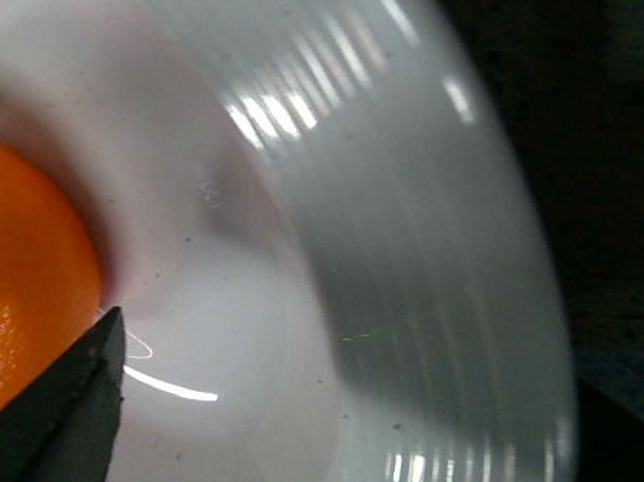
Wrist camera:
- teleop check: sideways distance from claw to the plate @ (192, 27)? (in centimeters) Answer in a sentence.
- I need to move sideways to line up with the plate @ (192, 27), and the move is 1.3 centimeters left.
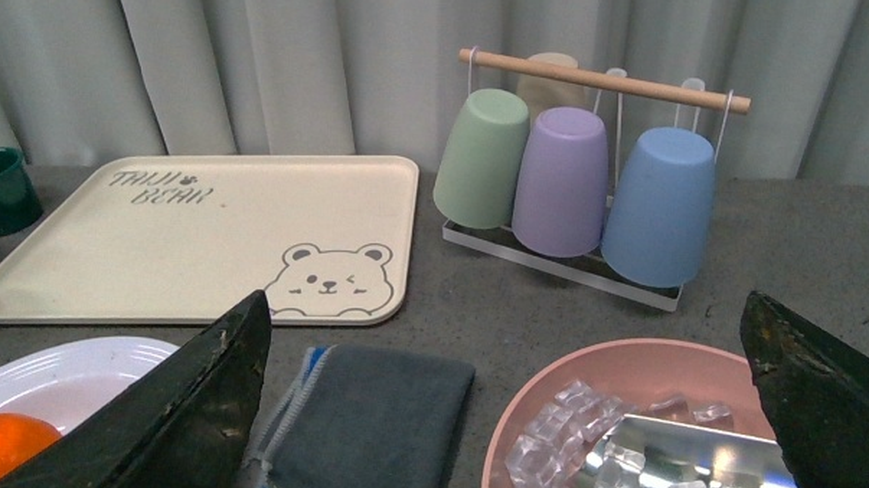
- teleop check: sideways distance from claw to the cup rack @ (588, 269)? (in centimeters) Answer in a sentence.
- I need to move sideways to line up with the cup rack @ (588, 269), and the move is 11.5 centimeters right.
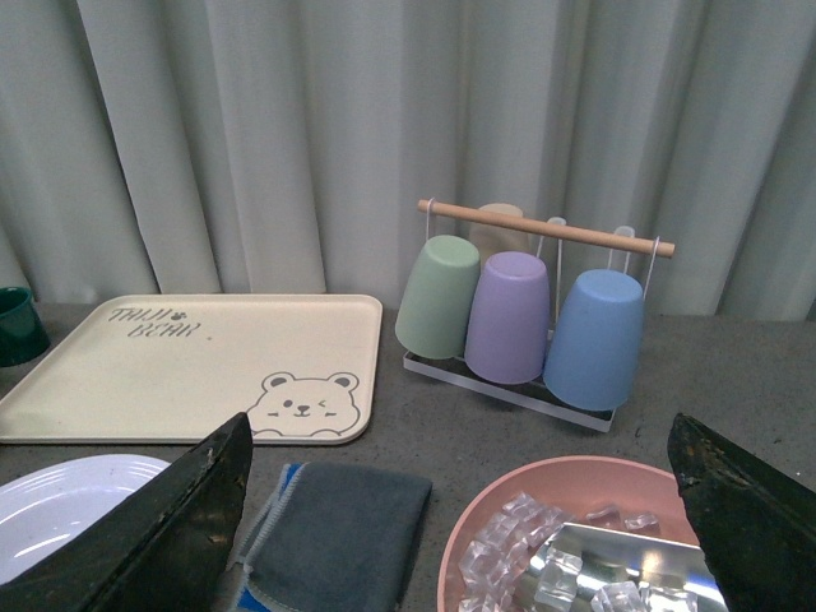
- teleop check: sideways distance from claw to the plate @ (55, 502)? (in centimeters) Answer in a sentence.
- I need to move sideways to line up with the plate @ (55, 502), and the move is 28.8 centimeters left.
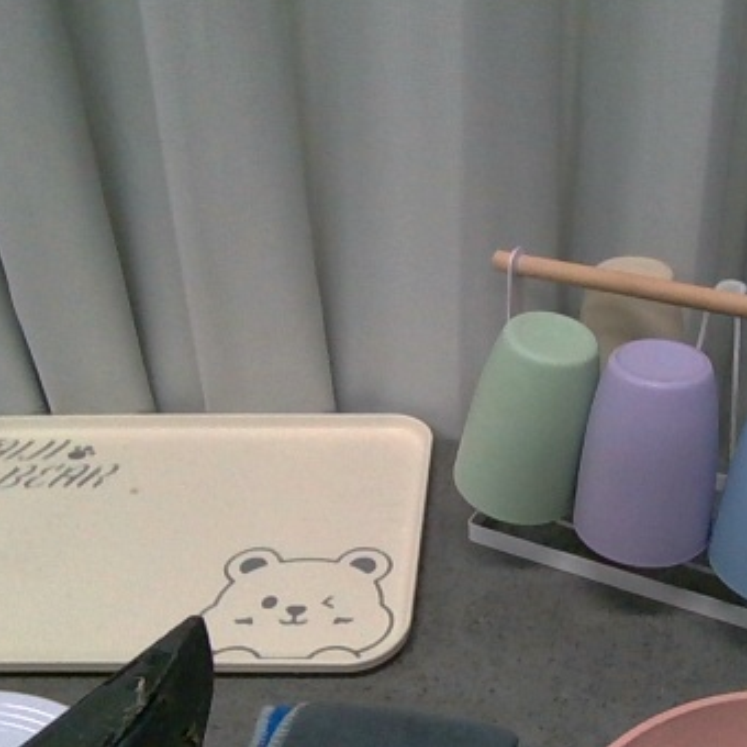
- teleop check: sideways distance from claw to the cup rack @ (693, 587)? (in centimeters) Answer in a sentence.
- I need to move sideways to line up with the cup rack @ (693, 587), and the move is 11.3 centimeters right.
